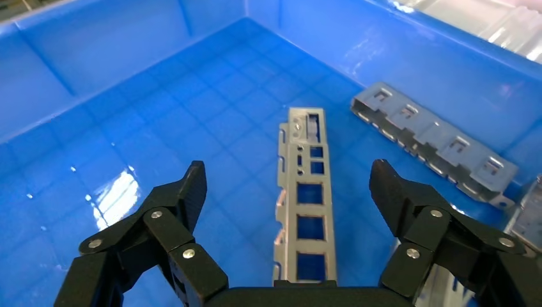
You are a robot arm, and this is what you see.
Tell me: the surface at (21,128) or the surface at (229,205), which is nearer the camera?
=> the surface at (229,205)
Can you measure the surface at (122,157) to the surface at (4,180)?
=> 8.7cm
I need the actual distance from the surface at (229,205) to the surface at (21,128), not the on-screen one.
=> 19.6cm
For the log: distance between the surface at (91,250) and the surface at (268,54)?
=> 23.5cm
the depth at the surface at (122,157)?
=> 21.7cm
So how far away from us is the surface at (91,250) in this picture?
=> 9.2cm
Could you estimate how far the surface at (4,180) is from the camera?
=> 20.8cm
